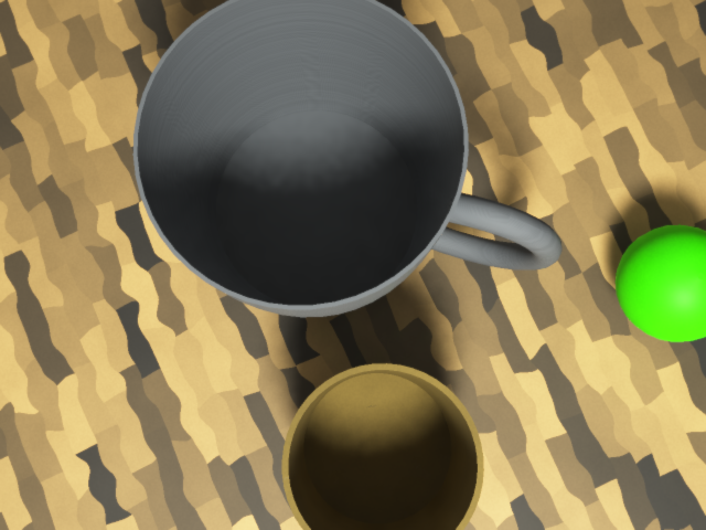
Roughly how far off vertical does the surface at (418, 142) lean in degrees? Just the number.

7

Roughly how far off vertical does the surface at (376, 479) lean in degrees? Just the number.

90

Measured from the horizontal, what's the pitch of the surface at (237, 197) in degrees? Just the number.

0

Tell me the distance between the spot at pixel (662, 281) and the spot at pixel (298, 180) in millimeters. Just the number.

145

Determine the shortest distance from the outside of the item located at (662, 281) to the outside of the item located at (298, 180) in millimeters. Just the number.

36

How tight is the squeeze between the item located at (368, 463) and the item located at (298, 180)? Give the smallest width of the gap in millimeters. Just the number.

18

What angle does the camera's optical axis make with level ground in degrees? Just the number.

82

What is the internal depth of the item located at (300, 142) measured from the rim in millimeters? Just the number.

93

